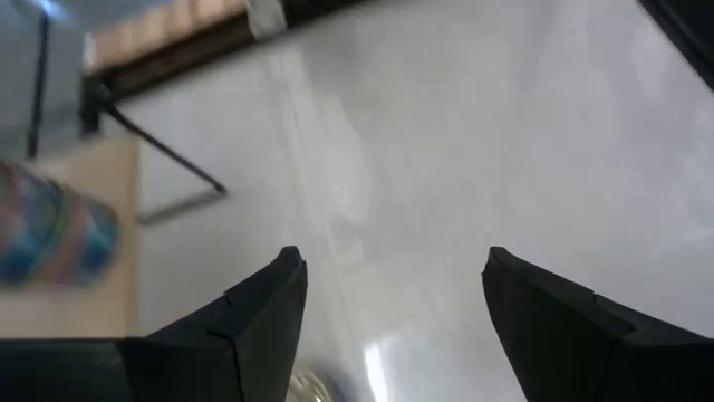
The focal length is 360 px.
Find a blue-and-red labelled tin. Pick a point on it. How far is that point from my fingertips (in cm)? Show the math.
Where the fingertips would meet: at (394, 268), depth ≈ 11.0 cm
Blue-and-red labelled tin: at (58, 227), depth ≈ 22.7 cm
Forward = object depth − fingertip depth = 22.7 − 11.0 = 11.7 cm
Right of the fingertips ≈ -20.2 cm
Down from the fingertips ≈ -0.5 cm
Distance = √(forward² + right² + down²) = √(11.7² + (-20.2)² + (-0.5)²) = 23.3 cm
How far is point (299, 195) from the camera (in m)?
0.418
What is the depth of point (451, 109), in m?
0.408
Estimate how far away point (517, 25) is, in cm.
42.5
